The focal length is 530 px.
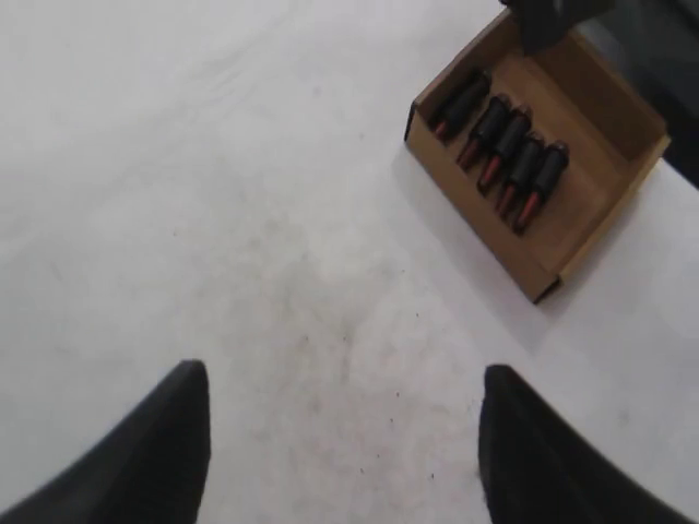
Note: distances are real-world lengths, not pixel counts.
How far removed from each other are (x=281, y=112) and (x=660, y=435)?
0.346 m

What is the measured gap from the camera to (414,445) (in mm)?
328

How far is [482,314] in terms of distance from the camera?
0.367 metres

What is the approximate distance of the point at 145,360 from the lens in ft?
1.087

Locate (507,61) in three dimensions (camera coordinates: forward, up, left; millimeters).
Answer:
(457, 151, -137)

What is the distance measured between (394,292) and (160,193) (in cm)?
17.9

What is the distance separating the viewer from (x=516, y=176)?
0.388 m

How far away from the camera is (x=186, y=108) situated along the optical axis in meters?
0.408

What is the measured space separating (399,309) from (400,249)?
1.75 inches

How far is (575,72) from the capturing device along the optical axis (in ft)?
1.417

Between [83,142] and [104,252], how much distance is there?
90 mm

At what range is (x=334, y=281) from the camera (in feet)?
1.197

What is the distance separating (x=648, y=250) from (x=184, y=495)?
15.72 inches

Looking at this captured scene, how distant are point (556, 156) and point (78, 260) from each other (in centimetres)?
34.7

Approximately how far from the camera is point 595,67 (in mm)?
420

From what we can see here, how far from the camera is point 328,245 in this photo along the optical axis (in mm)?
375

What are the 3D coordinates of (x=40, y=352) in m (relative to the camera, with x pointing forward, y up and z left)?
(0.327, -0.069, 0.187)

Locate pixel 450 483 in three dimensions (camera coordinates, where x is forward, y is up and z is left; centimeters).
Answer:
(32.3, -14.8, -6.2)
